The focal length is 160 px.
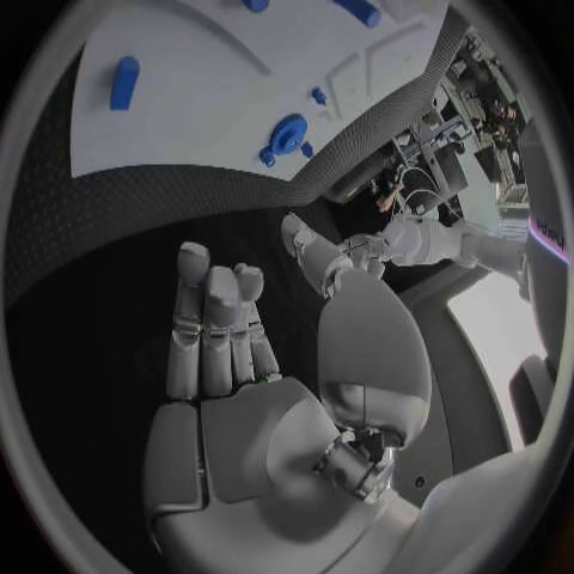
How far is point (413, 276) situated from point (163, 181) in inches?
147.98

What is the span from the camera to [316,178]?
48.6cm

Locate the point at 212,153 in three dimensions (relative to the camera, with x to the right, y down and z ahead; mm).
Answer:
(-83, -126, 156)

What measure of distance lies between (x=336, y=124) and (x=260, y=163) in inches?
6.64

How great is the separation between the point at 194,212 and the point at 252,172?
114 mm

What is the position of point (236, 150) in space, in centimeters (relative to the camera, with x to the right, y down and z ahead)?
(-6.0, -14.1, 17.6)

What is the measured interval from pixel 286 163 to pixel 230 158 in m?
0.141

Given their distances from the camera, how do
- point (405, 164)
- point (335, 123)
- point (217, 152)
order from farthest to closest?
point (405, 164), point (335, 123), point (217, 152)

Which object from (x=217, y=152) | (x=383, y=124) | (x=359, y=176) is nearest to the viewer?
(x=217, y=152)

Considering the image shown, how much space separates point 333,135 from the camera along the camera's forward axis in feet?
0.903

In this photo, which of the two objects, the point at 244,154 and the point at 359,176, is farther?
the point at 359,176

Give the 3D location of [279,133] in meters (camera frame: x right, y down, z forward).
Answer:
(-0.004, -0.164, 0.179)

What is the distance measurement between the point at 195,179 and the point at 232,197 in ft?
0.368

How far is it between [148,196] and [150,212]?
2.7 centimetres

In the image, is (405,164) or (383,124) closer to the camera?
(383,124)

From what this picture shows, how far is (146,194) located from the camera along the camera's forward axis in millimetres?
131

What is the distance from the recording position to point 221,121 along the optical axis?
12.4 centimetres

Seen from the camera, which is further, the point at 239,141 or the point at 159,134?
the point at 239,141

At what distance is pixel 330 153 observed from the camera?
14.17 inches

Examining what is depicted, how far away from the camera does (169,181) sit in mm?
145

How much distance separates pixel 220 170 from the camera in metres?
0.194

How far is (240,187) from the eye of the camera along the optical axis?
0.880 feet

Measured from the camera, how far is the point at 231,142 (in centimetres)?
15.9
